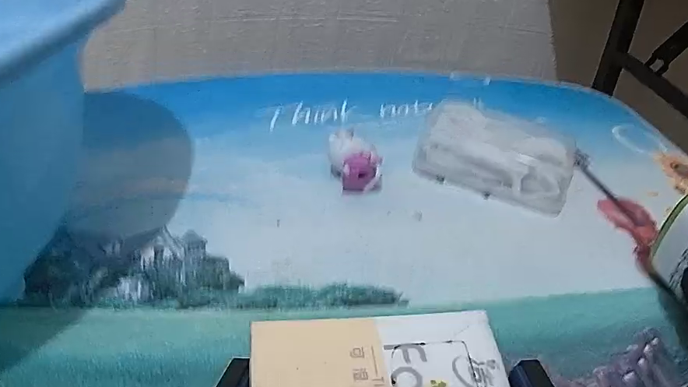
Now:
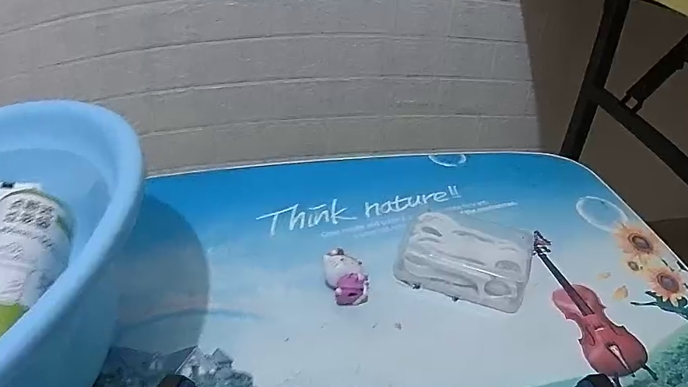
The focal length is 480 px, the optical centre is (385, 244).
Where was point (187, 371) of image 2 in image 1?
[148, 254]
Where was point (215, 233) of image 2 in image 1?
[206, 127]
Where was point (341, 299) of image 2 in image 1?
[348, 183]
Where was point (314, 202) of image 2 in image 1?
[321, 101]
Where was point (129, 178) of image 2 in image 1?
[95, 0]
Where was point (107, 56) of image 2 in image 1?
out of view
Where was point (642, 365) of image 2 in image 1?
out of view
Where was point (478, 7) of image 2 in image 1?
out of view
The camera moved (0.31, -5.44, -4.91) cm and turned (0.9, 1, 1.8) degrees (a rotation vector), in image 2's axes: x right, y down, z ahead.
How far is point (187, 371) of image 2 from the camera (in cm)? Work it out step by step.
Same point in image 1: (148, 254)
Lens distortion: too large to triangulate
Depth by eye: about 22.1 cm
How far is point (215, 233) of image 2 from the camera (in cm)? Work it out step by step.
Same point in image 1: (206, 127)
Lens distortion: too large to triangulate
Depth by eye: about 30.8 cm
